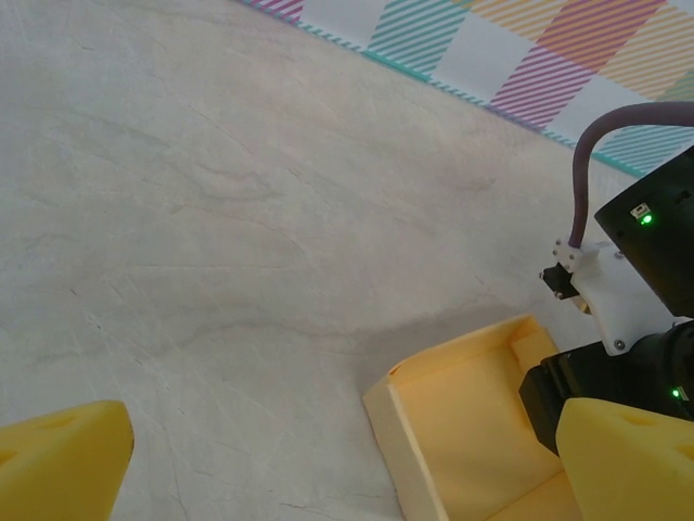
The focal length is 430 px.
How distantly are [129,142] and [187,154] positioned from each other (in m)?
0.043

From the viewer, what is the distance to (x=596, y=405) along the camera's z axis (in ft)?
0.275

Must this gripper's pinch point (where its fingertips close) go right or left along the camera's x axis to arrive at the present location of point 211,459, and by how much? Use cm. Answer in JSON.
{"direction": "left", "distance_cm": 7.4}

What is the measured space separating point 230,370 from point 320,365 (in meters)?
0.060

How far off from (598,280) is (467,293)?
0.410ft

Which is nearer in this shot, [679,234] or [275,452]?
[679,234]

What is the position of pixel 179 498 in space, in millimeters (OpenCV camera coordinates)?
(-87, 127, 226)

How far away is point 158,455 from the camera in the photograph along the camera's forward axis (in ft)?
0.764

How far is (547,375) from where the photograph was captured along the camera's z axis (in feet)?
0.887

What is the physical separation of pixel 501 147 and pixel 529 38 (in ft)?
0.411

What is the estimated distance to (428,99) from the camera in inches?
19.44

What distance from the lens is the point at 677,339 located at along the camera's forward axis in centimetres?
21.1

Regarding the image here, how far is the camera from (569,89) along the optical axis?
0.524m

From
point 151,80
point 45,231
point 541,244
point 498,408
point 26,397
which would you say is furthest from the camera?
point 541,244

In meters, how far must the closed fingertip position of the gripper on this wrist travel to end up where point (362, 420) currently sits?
0.202

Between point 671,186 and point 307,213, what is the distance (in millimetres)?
242

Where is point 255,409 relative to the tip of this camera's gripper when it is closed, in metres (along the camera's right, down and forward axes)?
(-0.054, 0.056, 0.169)

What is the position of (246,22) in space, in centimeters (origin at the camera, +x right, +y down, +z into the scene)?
(-10.1, -25.6, 45.2)

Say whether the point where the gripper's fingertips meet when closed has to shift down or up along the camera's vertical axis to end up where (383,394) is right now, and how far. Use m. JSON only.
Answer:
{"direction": "down", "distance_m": 0.047}

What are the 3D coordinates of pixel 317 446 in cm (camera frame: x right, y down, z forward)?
(-1.5, 11.5, 26.4)

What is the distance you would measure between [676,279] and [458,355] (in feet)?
0.519

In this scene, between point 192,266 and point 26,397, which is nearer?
point 26,397

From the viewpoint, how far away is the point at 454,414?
30.5cm

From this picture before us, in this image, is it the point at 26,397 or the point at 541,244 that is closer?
the point at 26,397

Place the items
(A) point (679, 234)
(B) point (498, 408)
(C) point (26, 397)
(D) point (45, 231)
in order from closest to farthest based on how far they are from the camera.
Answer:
(A) point (679, 234) < (C) point (26, 397) < (D) point (45, 231) < (B) point (498, 408)

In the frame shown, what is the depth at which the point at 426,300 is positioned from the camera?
35.0 centimetres

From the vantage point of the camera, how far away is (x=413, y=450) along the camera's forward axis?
24.2 cm
